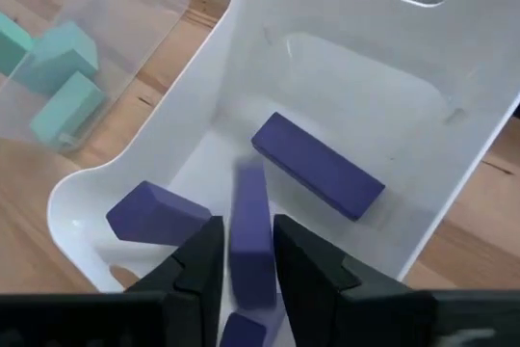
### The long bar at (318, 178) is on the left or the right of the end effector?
Right.

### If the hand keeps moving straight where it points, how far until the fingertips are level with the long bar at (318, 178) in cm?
About 6.8 cm.

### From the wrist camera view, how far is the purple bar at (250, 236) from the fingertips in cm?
About 0.8 cm.

